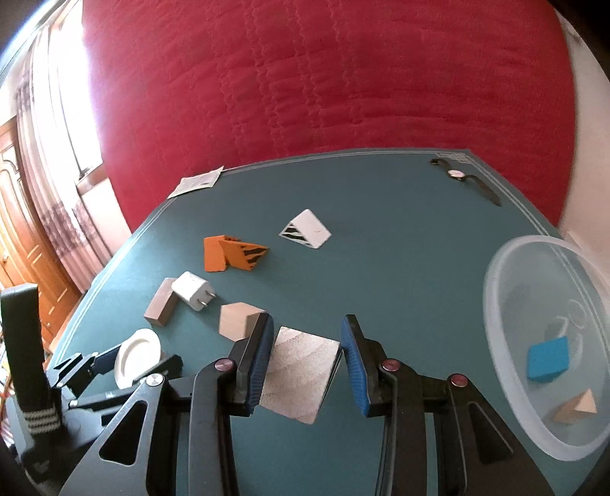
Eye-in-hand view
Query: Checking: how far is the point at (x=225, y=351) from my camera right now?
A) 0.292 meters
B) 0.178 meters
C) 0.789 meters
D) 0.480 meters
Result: B
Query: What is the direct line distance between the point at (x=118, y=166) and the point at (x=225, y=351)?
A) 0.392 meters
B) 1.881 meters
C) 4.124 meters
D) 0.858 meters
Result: D
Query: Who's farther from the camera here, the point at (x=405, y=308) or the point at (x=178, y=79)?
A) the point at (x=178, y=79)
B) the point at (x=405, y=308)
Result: A
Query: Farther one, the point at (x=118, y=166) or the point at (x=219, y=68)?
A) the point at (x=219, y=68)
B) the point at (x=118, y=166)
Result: B
